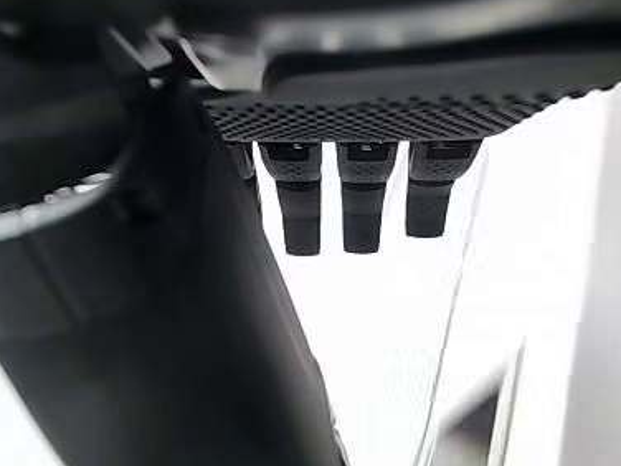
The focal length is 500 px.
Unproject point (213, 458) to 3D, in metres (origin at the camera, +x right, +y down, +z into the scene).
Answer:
(-0.012, 0.029, 0.062)

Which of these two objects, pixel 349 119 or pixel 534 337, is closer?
pixel 349 119

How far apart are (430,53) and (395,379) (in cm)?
70.5

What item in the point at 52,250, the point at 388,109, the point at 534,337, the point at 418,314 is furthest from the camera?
the point at 418,314

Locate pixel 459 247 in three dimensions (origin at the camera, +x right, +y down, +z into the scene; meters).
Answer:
(0.243, 0.023, 0.796)

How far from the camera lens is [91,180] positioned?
5.2 centimetres

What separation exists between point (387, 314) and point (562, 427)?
1.916 feet

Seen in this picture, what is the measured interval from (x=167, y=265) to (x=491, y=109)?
4.9cm

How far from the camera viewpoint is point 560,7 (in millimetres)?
47

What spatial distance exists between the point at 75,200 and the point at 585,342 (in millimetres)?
196

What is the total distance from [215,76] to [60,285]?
2.7 centimetres

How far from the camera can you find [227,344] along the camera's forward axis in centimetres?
5.8

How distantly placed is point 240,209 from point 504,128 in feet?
0.159

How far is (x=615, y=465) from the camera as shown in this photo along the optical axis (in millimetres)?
165

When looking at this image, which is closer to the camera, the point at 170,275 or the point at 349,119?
the point at 170,275

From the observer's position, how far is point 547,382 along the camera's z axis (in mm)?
207

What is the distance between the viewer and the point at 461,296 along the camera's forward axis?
2.300 ft

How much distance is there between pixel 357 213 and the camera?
0.154 meters

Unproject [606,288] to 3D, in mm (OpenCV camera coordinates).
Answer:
(122, 23, 196)

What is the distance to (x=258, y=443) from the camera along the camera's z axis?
0.208 ft

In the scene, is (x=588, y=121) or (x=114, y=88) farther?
(x=588, y=121)

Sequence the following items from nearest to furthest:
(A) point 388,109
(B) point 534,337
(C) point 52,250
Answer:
(C) point 52,250
(A) point 388,109
(B) point 534,337

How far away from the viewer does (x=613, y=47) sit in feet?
0.167
